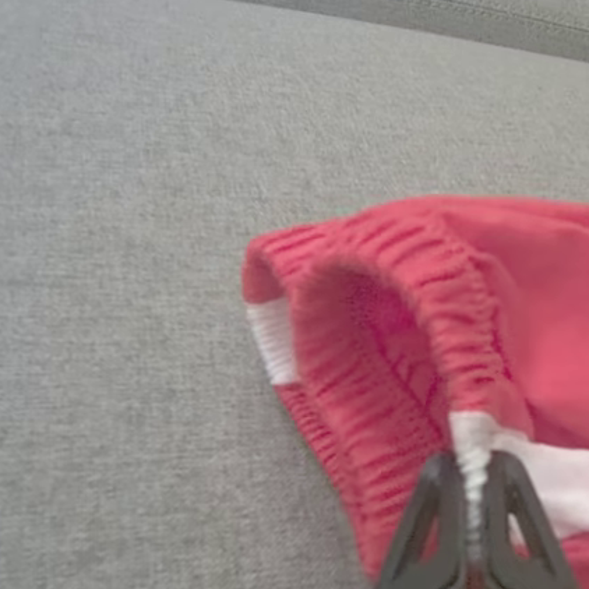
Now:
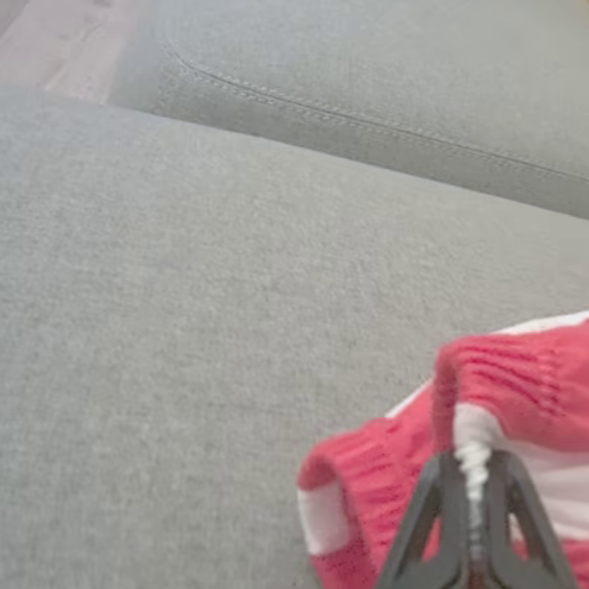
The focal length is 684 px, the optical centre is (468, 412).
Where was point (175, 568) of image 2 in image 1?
out of view
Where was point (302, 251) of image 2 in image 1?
[108, 87]
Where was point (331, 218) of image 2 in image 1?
[152, 47]
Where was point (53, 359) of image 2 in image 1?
out of view
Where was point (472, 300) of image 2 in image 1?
[344, 128]
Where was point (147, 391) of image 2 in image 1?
out of view
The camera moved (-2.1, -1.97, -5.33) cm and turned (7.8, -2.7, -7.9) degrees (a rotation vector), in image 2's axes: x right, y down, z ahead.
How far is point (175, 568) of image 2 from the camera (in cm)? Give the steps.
Same point in image 1: out of view, so can't triangulate
Depth ≈ 17.3 cm
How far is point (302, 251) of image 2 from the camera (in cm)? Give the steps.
Same point in image 1: (108, 87)
Lens distortion: too large to triangulate
Depth ≈ 28.4 cm
